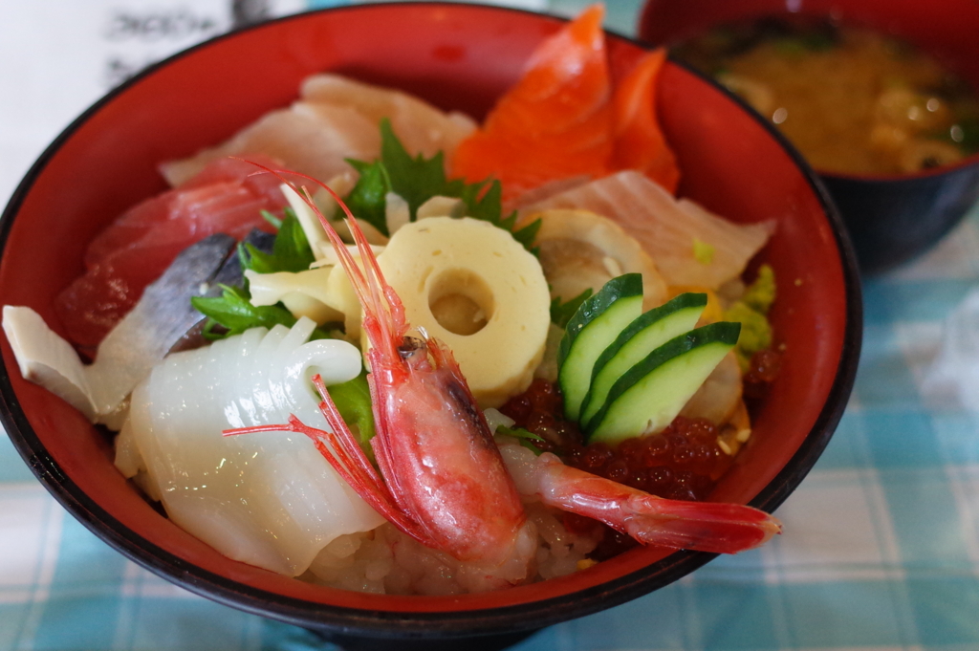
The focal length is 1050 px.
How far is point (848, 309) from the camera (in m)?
0.19
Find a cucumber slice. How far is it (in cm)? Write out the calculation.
Location: (661, 383)
Edges: (588, 441), (739, 323)
Span in the image = sqrt((739 - 588)^2 + (441 - 323)^2) = 192 px
Actual span: about 3.2 cm
Depth = focal length * actual span / span in the image = 1050 * 3.2 / 192 = 17.5 cm
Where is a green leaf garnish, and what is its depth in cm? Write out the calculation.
Location: (424, 189)
Edges: (348, 162), (539, 222)
Span in the image = sqrt((539 - 348)^2 + (222 - 162)^2) = 200 px
Actual span: about 4.2 cm
Depth = focal length * actual span / span in the image = 1050 * 4.2 / 200 = 22.1 cm
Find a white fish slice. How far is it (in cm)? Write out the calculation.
Location: (334, 130)
Edges: (161, 165), (469, 119)
Span in the image = sqrt((469 - 161)^2 + (165 - 119)^2) = 311 px
Actual span: about 7.0 cm
Depth = focal length * actual span / span in the image = 1050 * 7.0 / 311 = 23.6 cm
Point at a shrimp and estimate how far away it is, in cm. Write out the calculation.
Location: (467, 455)
Edges: (259, 165), (741, 550)
Span in the image = sqrt((741 - 259)^2 + (550 - 165)^2) = 617 px
Actual span: about 10.0 cm
Depth = focal length * actual span / span in the image = 1050 * 10.0 / 617 = 17.0 cm
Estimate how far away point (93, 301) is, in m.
0.21
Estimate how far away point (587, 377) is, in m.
0.18
